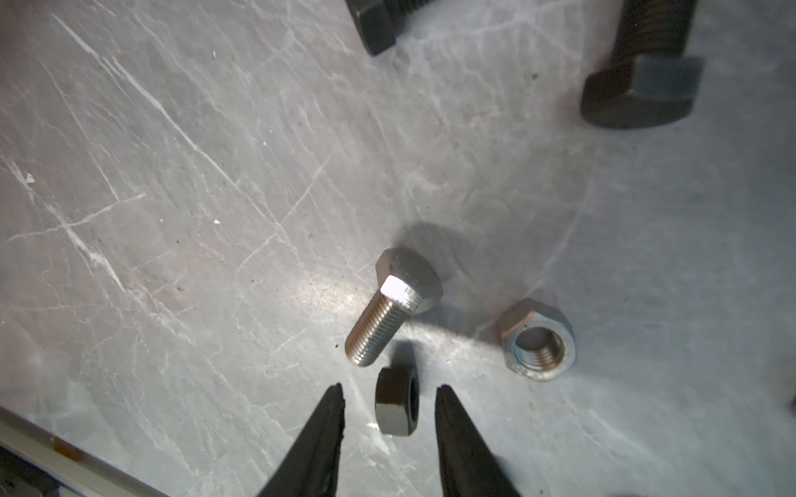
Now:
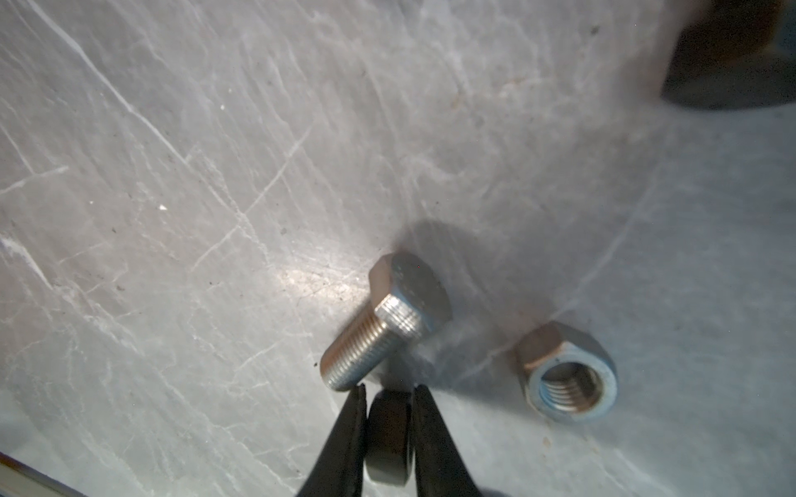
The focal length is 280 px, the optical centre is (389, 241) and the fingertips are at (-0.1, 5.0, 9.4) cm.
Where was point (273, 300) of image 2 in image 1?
[302, 292]
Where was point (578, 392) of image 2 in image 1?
[548, 357]
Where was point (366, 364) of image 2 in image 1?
[380, 339]
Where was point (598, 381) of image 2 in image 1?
[562, 345]
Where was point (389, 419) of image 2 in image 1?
[394, 386]
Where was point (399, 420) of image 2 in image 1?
[403, 385]
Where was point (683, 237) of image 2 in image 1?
[620, 226]
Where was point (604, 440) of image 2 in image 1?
[579, 402]
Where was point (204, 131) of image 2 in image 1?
[250, 161]
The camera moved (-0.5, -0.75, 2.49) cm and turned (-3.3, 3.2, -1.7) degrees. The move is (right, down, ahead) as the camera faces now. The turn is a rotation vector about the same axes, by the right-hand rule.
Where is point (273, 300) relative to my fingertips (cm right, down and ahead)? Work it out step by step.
Match in image 1: (302, 292)
Lens distortion: small
Corrected for the turn = (302, 292) rotated by (3.3, -3.2, 1.7) degrees = (284, 273)
Disparity in y = 273 − 300 = -27 px
Pixels from centre = 273 − 241 = 32 px
Depth = (focal length × move down − pixels from centre × move ahead) / disparity = (280 × (-0.75) − 32 × 2.49) / (-27) = (-210 − 79.68) / (-27) = -289.68 / (-27) = 10.7 cm
Right of the camera ≈ -4.4 cm
Down from the camera ≈ 2.1 cm
From the fingertips = (right, down, depth) − fingertips = (-4.4, 2.1, 10.7) − (-0.1, 5.0, 9.4) = (-4.3, -2.9, 1.3) cm
Between the fingers? no
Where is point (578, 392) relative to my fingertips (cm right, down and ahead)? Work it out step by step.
Match in image 1: (548, 357)
Lens distortion: small
Corrected for the turn = (548, 357) rotated by (3.3, -3.2, 1.7) degrees = (522, 340)
Disparity in x = 522 − 578 = -56 px
Pixels from centre = 522 − 389 = 133 px
Depth = (focal length × move right − pixels from centre × move ahead) / disparity = (280 × (-0.5) − 133 × 2.49) / (-56) = (-140 − 331.17) / (-56) = -471.17 / (-56) = 8.4 cm
Right of the camera ≈ 5.7 cm
Down from the camera ≈ 4.3 cm
From the fingertips = (right, down, depth) − fingertips = (5.7, 4.3, 8.4) − (-0.1, 5.0, 9.4) = (5.8, -0.7, -1.0) cm
Between the fingers? no
